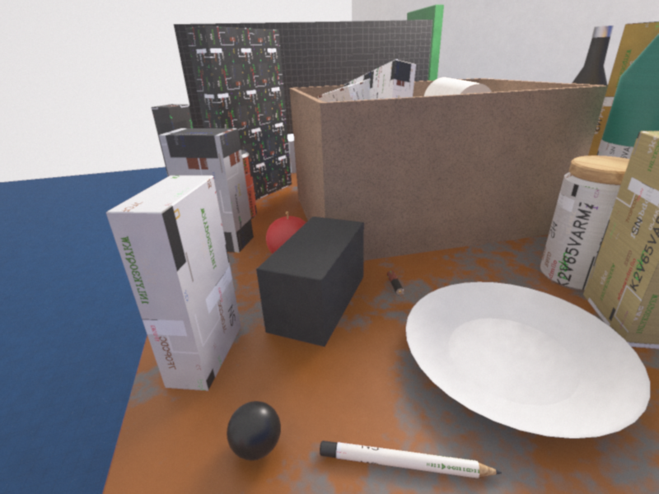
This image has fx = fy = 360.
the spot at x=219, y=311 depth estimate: 351 mm.
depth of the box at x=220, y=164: 507 mm.
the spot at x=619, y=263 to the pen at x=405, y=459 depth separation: 116 mm.
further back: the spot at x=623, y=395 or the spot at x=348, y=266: The spot at x=348, y=266.
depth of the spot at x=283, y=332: 388 mm.
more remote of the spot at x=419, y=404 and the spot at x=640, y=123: The spot at x=640, y=123.
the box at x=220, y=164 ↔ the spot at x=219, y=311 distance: 241 mm.
